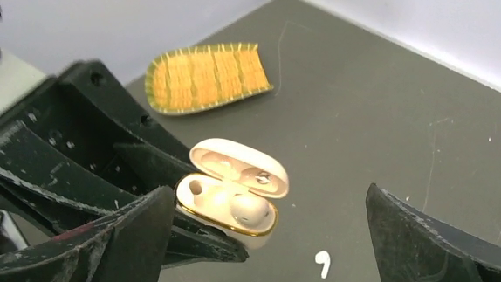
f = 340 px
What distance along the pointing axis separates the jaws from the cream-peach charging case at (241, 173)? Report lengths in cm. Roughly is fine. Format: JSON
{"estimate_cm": 2}

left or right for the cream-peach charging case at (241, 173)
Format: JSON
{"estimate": "left"}

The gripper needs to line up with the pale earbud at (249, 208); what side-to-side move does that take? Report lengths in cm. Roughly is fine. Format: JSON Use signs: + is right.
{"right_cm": -1}

